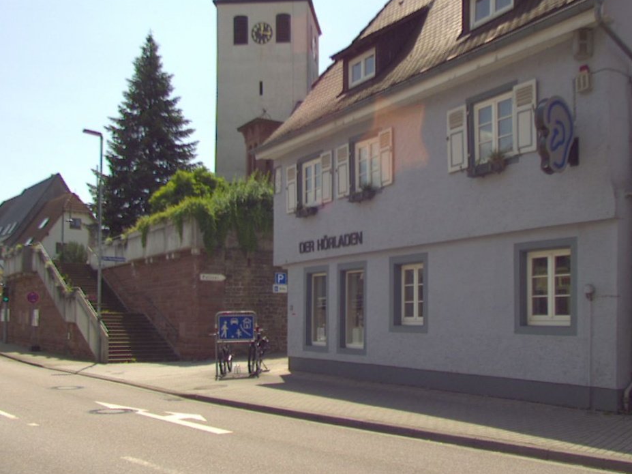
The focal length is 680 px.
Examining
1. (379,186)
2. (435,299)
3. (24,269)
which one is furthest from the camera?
(24,269)

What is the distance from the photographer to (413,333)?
13.4 m

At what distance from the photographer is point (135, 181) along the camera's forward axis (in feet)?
137

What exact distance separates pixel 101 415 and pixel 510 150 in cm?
819

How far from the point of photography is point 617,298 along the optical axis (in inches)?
378

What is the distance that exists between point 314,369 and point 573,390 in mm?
7595

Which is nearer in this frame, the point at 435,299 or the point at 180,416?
the point at 180,416

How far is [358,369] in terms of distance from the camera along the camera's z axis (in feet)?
48.7

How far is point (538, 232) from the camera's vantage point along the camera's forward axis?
429 inches

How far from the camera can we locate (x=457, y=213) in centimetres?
1235

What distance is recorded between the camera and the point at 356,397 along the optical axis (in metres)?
12.5

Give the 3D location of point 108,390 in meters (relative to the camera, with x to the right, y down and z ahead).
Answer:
(-4.84, 3.48, 15.66)

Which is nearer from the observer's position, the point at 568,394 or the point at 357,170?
the point at 568,394

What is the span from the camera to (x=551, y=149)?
388 inches

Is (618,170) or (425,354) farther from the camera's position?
(425,354)

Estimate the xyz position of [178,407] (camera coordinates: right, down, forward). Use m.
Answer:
(-2.65, 3.18, 12.89)

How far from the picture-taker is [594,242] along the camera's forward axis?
32.8 feet

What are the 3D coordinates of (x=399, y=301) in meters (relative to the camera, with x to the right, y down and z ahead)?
(1.72, 1.29, 13.96)

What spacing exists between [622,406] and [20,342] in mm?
37285

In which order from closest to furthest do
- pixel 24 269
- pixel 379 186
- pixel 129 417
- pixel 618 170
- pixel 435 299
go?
pixel 618 170 → pixel 129 417 → pixel 435 299 → pixel 379 186 → pixel 24 269

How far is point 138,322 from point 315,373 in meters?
14.5

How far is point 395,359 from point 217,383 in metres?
4.77

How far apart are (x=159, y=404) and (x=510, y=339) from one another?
681 centimetres
